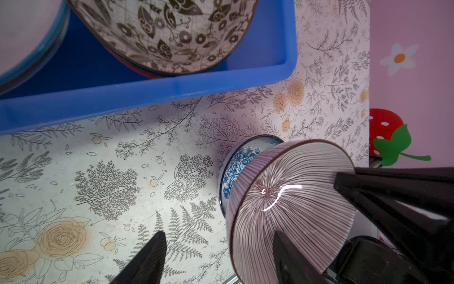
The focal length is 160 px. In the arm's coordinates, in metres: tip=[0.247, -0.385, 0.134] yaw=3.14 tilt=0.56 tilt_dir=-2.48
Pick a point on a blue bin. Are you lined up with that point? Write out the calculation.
Blue bin: pixel (70, 95)
Going straight down, the gripper lands at: (175, 179)
Gap right in the image ≈ -0.067 m
Gap up in the image ≈ 0.078 m
Image right, in the arm's axes = (cos(yaw), sin(yaw)) = (cos(3.14), sin(3.14)) = (-1.000, 0.002)
Image up, in the arm's axes = (-sin(yaw), cos(yaw)) = (-0.002, -1.000)
Move = gap right · image right + gap up · image up = -0.067 · (-1.000, 0.002) + 0.078 · (-0.002, -1.000) = (0.067, -0.078) m
Goal = tip + move = (0.247, -0.385) + (0.067, -0.078) = (0.314, -0.463) m
Length of the move = √(0.067² + (-0.078)²) = 0.103 m
Lined up (within 0.02 m)? 0.103 ≥ 0.02, so no
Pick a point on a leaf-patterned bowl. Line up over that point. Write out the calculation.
Leaf-patterned bowl: pixel (172, 37)
Going straight down, the gripper lands at: (175, 179)
Gap right in the image ≈ -0.008 m
Gap up in the image ≈ 0.133 m
Image right, in the arm's axes = (cos(yaw), sin(yaw)) = (cos(3.14), sin(3.14)) = (-1.000, 0.002)
Image up, in the arm's axes = (-sin(yaw), cos(yaw)) = (-0.002, -1.000)
Move = gap right · image right + gap up · image up = -0.008 · (-1.000, 0.002) + 0.133 · (-0.002, -1.000) = (0.008, -0.133) m
Goal = tip + move = (0.247, -0.385) + (0.008, -0.133) = (0.255, -0.518) m
Length of the move = √(0.008² + (-0.133)²) = 0.133 m
Lined up before the move (within 0.02 m)? 0.133 ≥ 0.02, so no
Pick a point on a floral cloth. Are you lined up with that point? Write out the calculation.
Floral cloth: pixel (104, 179)
Going straight down, the gripper lands at: (175, 179)
Gap right in the image ≈ -0.074 m
Gap up in the image ≈ 0.010 m
Image right, in the arm's axes = (cos(yaw), sin(yaw)) = (cos(3.14), sin(3.14)) = (-1.000, 0.002)
Image up, in the arm's axes = (-sin(yaw), cos(yaw)) = (-0.002, -1.000)
Move = gap right · image right + gap up · image up = -0.074 · (-1.000, 0.002) + 0.010 · (-0.002, -1.000) = (0.074, -0.010) m
Goal = tip + move = (0.247, -0.385) + (0.074, -0.010) = (0.321, -0.395) m
Length of the move = √(0.074² + (-0.010)²) = 0.075 m
Lined up (within 0.02 m)? 0.075 ≥ 0.02, so no
